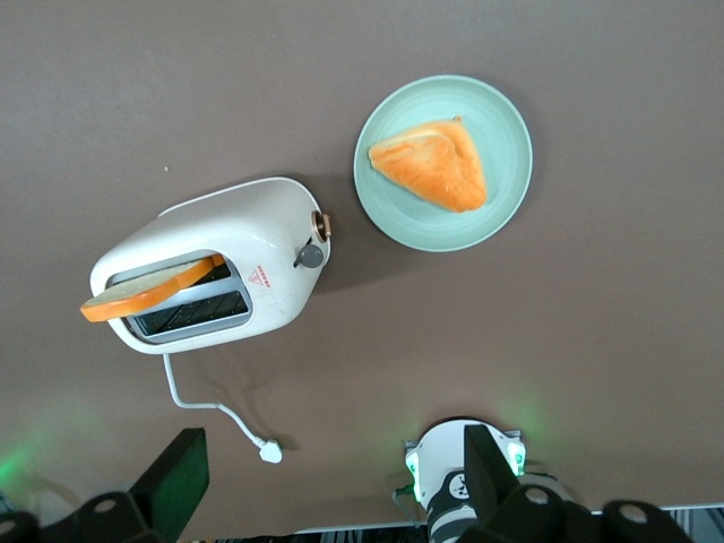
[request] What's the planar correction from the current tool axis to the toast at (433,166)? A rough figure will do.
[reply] 3 inches right, 5 inches up
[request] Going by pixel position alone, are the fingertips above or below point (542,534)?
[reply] above
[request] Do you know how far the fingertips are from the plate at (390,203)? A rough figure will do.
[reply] 16 inches
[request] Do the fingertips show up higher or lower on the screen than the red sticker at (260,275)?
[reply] lower
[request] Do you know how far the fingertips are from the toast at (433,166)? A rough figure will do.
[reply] 14 inches
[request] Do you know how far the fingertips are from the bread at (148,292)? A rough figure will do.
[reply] 11 inches
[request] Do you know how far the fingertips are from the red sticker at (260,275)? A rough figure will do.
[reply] 11 inches
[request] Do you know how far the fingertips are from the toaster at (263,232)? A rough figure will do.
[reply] 11 inches
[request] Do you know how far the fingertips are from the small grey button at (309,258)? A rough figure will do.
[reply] 11 inches
